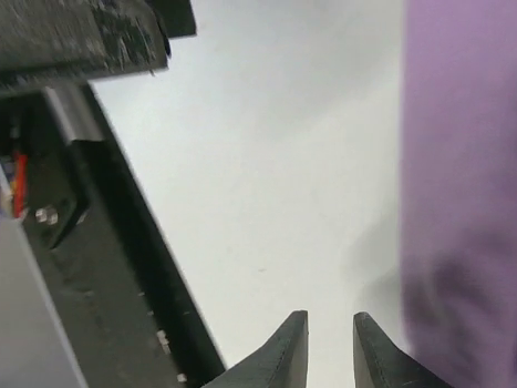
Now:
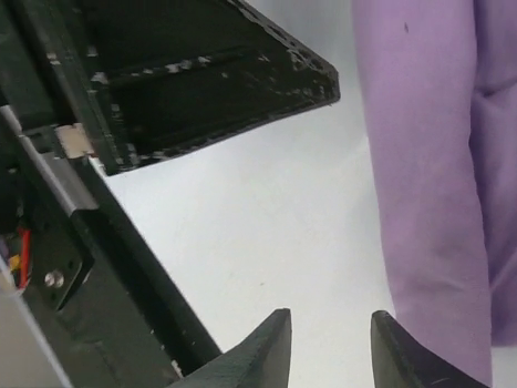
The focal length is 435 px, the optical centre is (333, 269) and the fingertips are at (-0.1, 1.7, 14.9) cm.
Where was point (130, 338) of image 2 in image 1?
[119, 295]
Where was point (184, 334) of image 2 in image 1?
[177, 300]
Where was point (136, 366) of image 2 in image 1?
[124, 327]
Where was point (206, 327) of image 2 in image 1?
[197, 301]
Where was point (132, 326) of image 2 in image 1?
[122, 282]
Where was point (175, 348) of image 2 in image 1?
[165, 317]
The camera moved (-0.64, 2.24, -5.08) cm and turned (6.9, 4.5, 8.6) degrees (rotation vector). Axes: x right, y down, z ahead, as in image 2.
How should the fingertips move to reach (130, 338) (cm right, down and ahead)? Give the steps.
Match in image 1: (119, 295)
Lens distortion: small
Without the rotation = (119, 295) rotated by (-6.9, -4.5, -8.6) degrees = (81, 387)
Parallax in x = 81 - 130 = -49 px
Pixels from centre = 81 - 333 = -252 px
Depth = (focal length * move right - pixels from centre * move ahead) / parallax = (435 * (-0.64) - (-252) * (-5.08)) / (-49) = (-278.4 - 1280.16) / (-49) = -1558.56 / (-49) = 31.8 cm
Right of the camera ~ -15.1 cm
Down from the camera ~ 5.1 cm
Offset = (right, down, depth) - fingertips = (-15.1, 5.1, 31.8) - (-0.1, 1.7, 14.9) = (-15.0, 3.4, 16.9) cm
Between the fingers? no
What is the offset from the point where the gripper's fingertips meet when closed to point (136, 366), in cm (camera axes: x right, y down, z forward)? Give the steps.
Match in image 1: (124, 327)
Lens distortion: small
Without the rotation = (124, 327) rotated by (-6.9, -4.5, -8.6) degrees = (90, 421)
Parallax in y = 421 - 366 = 55 px
Pixels from centre = 421 - 269 = 152 px
Depth = (focal length * move down - pixels from centre * move ahead) / parallax = (435 * 2.24 - 152 * (-5.08)) / 55 = (974.4 - (-772.16)) / 55 = 1746.56 / 55 = 31.8 cm
Right of the camera ~ -14.6 cm
Down from the camera ~ 7.2 cm
Offset = (right, down, depth) - fingertips = (-14.6, 7.2, 31.8) - (-0.1, 1.7, 14.9) = (-14.5, 5.5, 16.9) cm
Between the fingers? no
